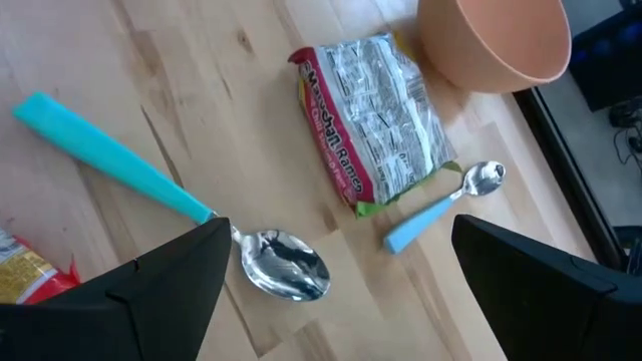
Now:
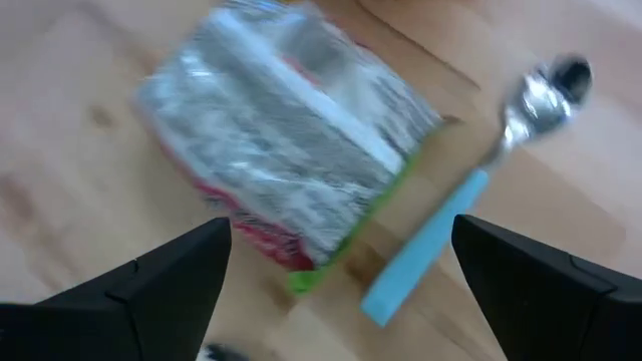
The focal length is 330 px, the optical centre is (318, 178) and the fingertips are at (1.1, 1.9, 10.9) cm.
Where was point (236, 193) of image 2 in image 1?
[357, 139]
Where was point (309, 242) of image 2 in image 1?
[385, 186]
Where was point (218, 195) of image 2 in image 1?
[344, 135]
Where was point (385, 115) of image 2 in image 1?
[433, 142]
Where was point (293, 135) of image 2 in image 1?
[400, 127]
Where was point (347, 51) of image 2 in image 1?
[427, 102]
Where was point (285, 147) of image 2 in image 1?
[395, 131]
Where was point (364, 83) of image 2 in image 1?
[430, 121]
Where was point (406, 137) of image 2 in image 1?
[436, 160]
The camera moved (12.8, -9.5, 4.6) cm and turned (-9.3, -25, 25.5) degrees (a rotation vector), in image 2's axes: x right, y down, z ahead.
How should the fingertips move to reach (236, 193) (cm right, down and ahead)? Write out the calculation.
In image 1: (357, 139)
Lens distortion: small
Without the rotation = (357, 139) rotated by (9.3, 25, -25.5) degrees = (482, 22)
Disparity in x = 482 − 236 = 246 px
Pixels from centre = 482 − 318 = 164 px
Depth = (focal length × move right − pixels from centre × move ahead) ÷ disparity = (330 × 12.8 − 164 × 4.6) ÷ 246 = (4224 − 754.4) ÷ 246 = 3469.6 ÷ 246 = 14.1 cm
Right of the camera = (x − centre x) × depth ÷ focal length = (236 − 318) × 14.1 ÷ 330 = -3.5 cm
Down from the camera = (y − centre y) × depth ÷ focal length = (193 − 178) × 14.1 ÷ 330 = 0.6 cm
Offset = (right, down, depth) − fingertips = (-3.5, 0.6, 14.1) − (1.1, 1.9, 10.9) = (-4.6, -1.3, 3.2) cm
Would the fingertips close on that exact spot? no
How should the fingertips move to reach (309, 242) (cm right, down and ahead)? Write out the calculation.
In image 1: (385, 186)
Lens distortion: small
Without the rotation = (385, 186) rotated by (9.3, 25, -25.5) degrees = (542, 55)
Disparity in x = 542 − 309 = 233 px
Pixels from centre = 542 − 318 = 224 px
Depth = (focal length × move right − pixels from centre × move ahead) ÷ disparity = (330 × 12.8 − 224 × 4.6) ÷ 233 = (4224 − 1030.4) ÷ 233 = 3193.6 ÷ 233 = 13.7 cm
Right of the camera = (x − centre x) × depth ÷ focal length = (309 − 318) × 13.7 ÷ 330 = -0.4 cm
Down from the camera = (y − centre y) × depth ÷ focal length = (242 − 178) × 13.7 ÷ 330 = 2.7 cm
Offset = (right, down, depth) − fingertips = (-0.4, 2.7, 13.7) − (1.1, 1.9, 10.9) = (-1.5, 0.8, 2.8) cm
Would the fingertips close on that exact spot? no
